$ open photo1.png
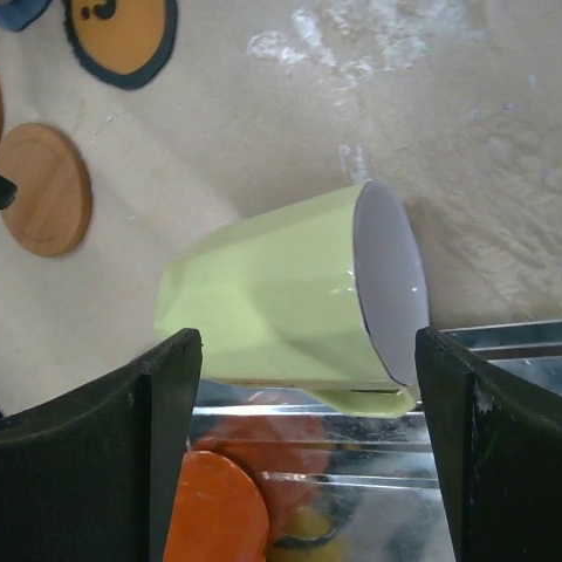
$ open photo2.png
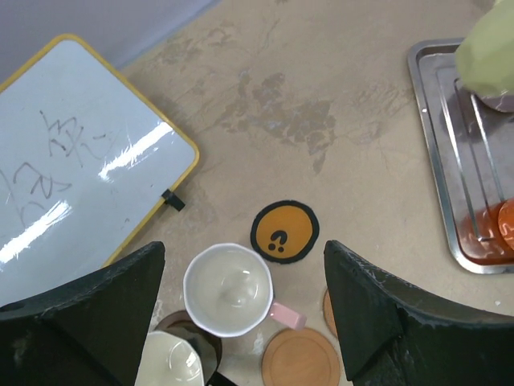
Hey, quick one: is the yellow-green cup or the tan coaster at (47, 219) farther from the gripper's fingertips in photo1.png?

The tan coaster

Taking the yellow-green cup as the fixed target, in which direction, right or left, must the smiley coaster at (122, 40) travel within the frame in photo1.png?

Right

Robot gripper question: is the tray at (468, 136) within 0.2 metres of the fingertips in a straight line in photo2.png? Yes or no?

No

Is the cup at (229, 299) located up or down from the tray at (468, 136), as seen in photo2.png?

Down

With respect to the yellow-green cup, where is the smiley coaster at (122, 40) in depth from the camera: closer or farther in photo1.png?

Farther

